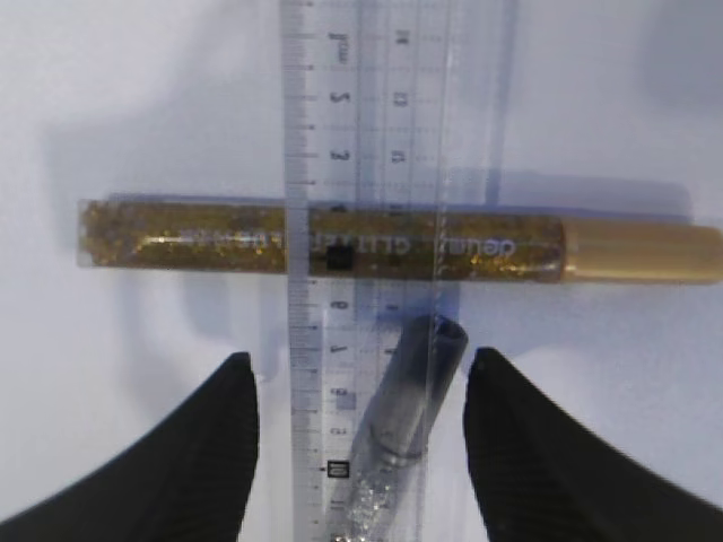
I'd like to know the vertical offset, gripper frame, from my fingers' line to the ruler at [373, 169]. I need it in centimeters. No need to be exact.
4 up

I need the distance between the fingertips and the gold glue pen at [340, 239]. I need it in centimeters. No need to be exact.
3

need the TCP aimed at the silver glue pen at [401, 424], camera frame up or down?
down

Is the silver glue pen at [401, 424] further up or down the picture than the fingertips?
down

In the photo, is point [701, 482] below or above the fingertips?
below

